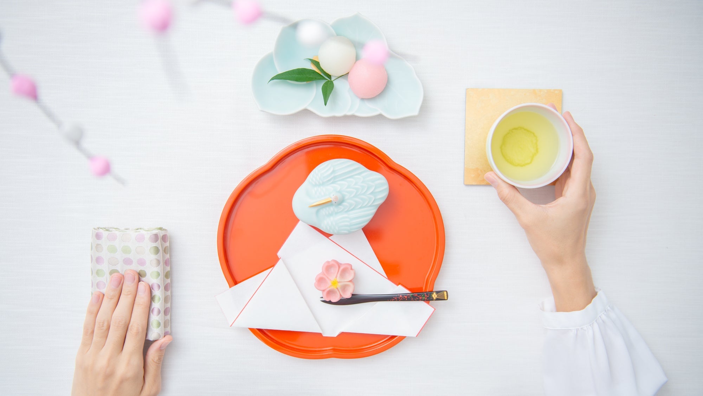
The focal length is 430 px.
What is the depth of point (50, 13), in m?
0.46
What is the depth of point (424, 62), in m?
0.47
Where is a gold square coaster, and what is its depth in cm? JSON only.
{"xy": [485, 118], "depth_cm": 46.4}
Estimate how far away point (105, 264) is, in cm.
45.6
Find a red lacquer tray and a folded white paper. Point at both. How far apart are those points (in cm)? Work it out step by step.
Red lacquer tray: at (386, 234), depth ≈ 46.2 cm
Folded white paper: at (303, 300), depth ≈ 45.3 cm
Gap across the image ≈ 11.2 cm
Depth gap = 46.2 - 45.3 = 0.9 cm
Straight-line distance = √(gap across the image² + depth gap²) = √(11.2² + 0.9²) = 11.2 cm
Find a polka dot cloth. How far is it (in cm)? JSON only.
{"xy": [138, 259], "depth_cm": 45.3}
